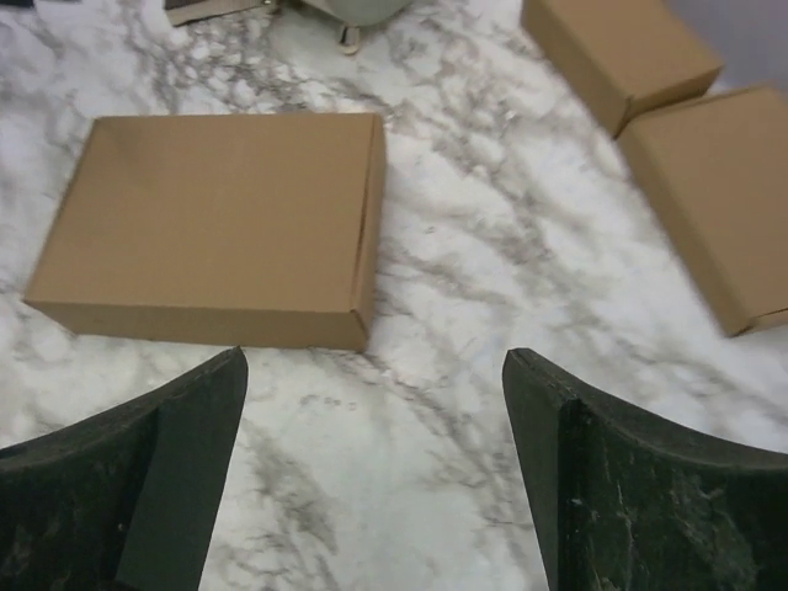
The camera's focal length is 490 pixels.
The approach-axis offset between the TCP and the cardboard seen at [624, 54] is 352 mm.
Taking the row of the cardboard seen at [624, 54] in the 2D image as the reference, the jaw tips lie below it.
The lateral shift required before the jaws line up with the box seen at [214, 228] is 130 mm to the left.
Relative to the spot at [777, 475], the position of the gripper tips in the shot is higher.
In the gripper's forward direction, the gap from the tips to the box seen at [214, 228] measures 199 mm.
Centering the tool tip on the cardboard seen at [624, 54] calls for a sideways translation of 215 mm to the right.
